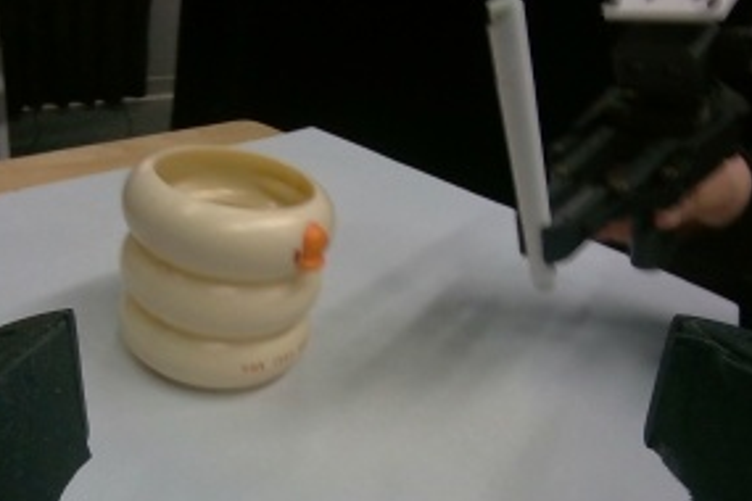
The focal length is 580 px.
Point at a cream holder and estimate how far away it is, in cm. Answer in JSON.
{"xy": [228, 212], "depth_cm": 24.6}
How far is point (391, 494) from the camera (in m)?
0.264
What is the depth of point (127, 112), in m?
2.504
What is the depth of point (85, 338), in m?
0.308
